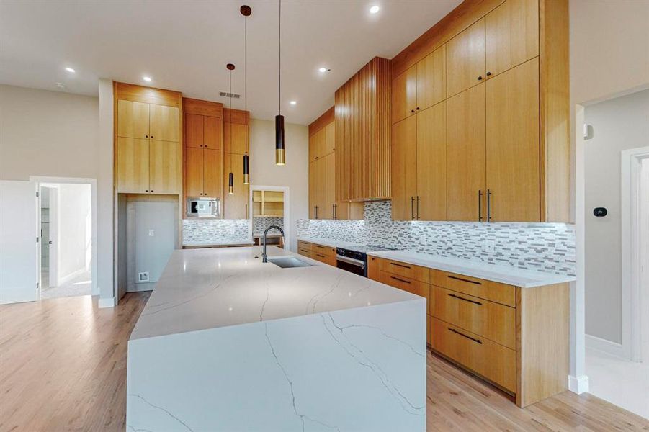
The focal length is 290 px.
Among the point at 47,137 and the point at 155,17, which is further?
the point at 47,137

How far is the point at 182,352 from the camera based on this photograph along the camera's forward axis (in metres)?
1.12

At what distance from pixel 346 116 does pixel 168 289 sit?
3.63 metres

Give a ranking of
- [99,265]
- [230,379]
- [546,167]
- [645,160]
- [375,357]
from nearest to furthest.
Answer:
[230,379], [375,357], [546,167], [645,160], [99,265]

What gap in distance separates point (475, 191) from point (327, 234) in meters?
3.74

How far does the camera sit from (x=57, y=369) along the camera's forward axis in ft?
8.82

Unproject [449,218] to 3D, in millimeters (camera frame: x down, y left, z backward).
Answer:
(26, -1270, -2986)

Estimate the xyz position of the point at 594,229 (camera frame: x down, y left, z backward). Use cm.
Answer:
(14, -287, -312)

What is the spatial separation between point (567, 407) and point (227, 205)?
5.19 metres

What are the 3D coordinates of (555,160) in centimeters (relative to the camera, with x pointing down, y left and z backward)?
(-42, -175, -222)

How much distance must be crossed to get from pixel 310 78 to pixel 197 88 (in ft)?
6.16

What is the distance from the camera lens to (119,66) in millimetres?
4012

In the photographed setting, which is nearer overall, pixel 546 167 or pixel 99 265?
pixel 546 167

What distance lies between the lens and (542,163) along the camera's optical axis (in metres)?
2.19

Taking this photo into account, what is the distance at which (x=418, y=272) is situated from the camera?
3.00 meters

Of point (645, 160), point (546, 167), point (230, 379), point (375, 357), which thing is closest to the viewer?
point (230, 379)

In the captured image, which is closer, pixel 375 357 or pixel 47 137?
pixel 375 357

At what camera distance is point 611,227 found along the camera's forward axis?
2984 mm

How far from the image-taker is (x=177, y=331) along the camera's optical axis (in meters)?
1.13

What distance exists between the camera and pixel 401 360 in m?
1.51

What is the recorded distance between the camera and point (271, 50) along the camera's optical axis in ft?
11.8

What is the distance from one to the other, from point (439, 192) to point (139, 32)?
375 centimetres

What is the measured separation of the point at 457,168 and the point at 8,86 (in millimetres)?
6688
